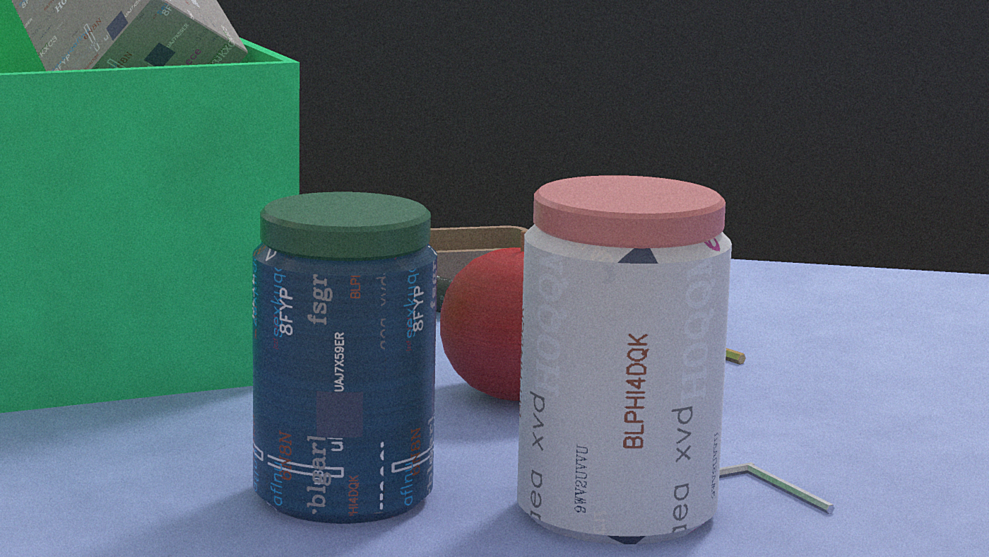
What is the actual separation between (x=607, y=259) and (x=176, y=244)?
294 mm

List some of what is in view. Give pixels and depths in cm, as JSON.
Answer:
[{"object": "jar", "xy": [623, 358], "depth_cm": 89.8}]

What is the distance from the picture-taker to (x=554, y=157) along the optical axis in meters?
1.611

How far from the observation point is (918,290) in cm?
136.9

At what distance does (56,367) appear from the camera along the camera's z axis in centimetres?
108.5

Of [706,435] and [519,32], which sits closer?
[706,435]

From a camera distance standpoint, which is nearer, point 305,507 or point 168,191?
point 305,507

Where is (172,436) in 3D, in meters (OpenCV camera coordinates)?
(-0.157, 0.077, 1.050)

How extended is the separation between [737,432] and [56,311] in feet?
1.135

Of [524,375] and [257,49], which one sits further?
[257,49]

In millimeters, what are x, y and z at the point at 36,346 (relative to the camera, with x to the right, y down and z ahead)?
(-229, 34, 1079)

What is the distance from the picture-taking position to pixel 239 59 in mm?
1132

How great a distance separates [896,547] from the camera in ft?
3.049

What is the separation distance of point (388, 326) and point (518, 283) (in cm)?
17.7

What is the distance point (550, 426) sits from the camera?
919mm

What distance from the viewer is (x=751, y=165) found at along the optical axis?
5.214 ft

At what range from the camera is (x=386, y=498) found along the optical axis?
3.075 feet

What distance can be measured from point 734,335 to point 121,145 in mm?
385
